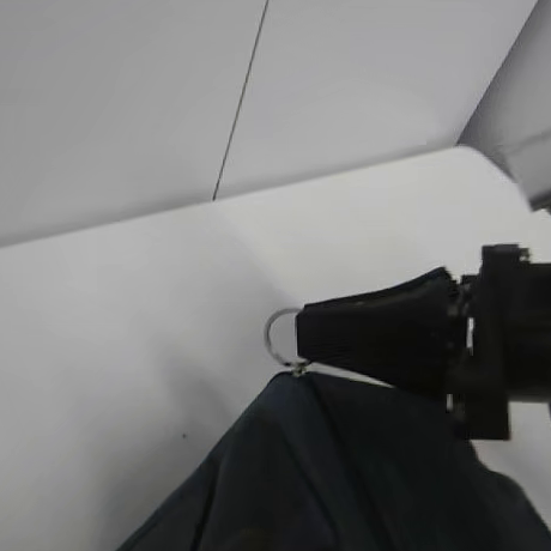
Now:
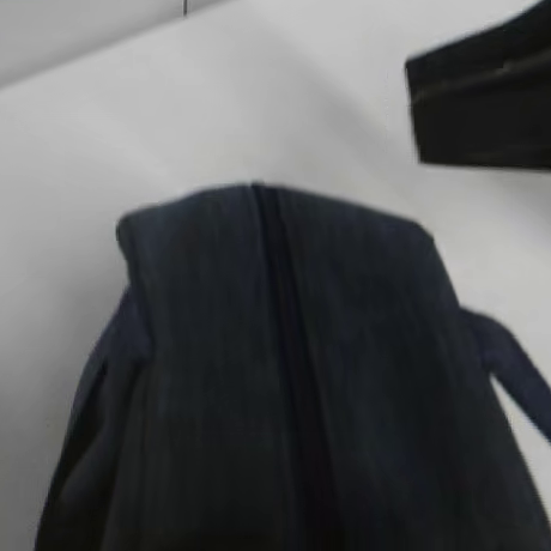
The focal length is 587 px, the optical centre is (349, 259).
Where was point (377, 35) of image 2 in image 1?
[340, 264]
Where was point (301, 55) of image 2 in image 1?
[274, 273]
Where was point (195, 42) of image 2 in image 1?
[188, 255]
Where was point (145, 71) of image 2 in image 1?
[141, 274]
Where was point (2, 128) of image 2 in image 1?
[6, 309]
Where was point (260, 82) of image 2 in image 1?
[237, 291]
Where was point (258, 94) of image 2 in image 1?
[234, 300]
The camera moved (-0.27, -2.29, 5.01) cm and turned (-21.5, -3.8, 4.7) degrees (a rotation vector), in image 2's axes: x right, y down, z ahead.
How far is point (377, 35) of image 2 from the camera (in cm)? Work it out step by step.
Same point in image 1: (340, 264)
Lens distortion: small
With the camera's turn undone = (340, 264) rotated by (21.5, 3.8, -4.7) degrees = (371, 33)
Disparity in x = 371 − 377 = -6 px, too small to triangulate
Depth by eye ≈ 42.9 cm
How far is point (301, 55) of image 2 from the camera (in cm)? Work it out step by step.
Same point in image 1: (274, 273)
Lens distortion: small
With the camera's turn undone = (274, 273) rotated by (21.5, 3.8, -4.7) degrees = (302, 50)
Disparity in y = 50 − 55 = -5 px, too small to triangulate
Depth by eye ≈ 40.6 cm
